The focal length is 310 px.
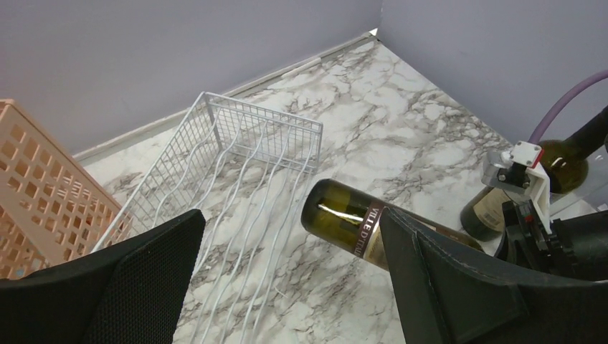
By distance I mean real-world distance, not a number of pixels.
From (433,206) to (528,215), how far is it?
11.49 inches

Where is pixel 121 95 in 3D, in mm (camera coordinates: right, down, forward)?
(-343, -148, 570)

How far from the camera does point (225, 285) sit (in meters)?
0.474

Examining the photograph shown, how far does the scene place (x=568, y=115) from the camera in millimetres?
589

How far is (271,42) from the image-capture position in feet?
2.262

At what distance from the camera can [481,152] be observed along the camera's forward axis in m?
0.645

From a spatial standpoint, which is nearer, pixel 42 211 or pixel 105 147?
pixel 42 211

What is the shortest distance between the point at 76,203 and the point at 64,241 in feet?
0.162

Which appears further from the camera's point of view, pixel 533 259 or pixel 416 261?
pixel 533 259

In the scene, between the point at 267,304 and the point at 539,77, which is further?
the point at 539,77

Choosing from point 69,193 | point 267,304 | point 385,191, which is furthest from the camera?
point 385,191

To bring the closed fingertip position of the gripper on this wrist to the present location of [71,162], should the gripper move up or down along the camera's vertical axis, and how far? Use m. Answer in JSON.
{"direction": "up", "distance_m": 0.035}

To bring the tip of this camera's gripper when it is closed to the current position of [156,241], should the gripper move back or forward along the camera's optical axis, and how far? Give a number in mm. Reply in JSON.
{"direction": "back", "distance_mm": 47}

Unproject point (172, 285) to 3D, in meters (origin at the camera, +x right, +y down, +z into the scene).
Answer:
(-0.050, 0.041, 0.114)

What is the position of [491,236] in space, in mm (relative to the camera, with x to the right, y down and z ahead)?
(308, 101, 514)

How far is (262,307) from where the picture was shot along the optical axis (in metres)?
0.460

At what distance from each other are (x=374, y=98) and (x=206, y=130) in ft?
1.248

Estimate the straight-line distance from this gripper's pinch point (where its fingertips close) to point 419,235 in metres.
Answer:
0.063

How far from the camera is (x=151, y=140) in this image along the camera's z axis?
624 millimetres

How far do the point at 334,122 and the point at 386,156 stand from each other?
0.134 metres

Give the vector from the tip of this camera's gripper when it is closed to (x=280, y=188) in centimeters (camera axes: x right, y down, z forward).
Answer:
(-4.1, 0.4, 42.5)

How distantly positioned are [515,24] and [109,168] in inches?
32.44

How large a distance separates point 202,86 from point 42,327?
66.7 centimetres

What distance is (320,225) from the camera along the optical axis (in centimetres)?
36.6

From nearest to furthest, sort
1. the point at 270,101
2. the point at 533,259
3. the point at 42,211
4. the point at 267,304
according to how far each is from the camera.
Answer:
the point at 533,259
the point at 42,211
the point at 267,304
the point at 270,101

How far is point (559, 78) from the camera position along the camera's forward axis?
22.53 inches

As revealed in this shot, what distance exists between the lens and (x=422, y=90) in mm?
737
